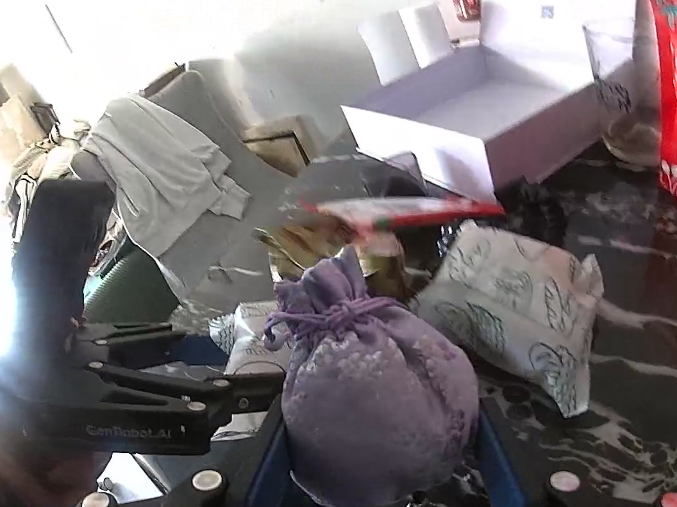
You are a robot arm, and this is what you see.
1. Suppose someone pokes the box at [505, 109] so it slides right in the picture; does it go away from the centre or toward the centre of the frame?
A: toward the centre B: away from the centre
B
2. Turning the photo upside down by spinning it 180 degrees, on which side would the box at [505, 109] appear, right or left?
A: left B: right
A
